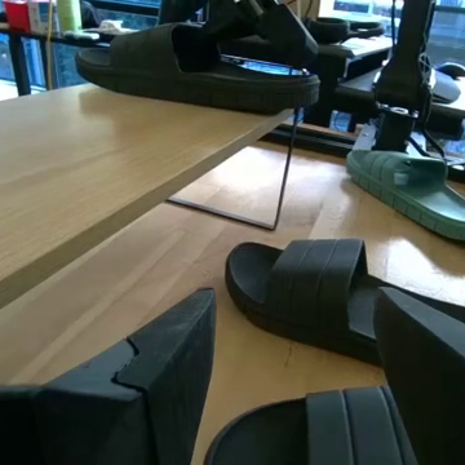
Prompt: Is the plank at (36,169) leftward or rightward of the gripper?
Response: I'd say left.

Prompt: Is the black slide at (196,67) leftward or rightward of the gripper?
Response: I'd say left.

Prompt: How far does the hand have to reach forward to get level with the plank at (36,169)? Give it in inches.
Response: Approx. 5.0 in.

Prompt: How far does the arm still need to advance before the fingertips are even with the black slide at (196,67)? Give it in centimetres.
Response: About 32.9 cm along the axis.

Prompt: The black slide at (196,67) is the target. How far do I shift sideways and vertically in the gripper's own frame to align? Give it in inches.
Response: You'd move 2.7 in to the left and 2.8 in up.

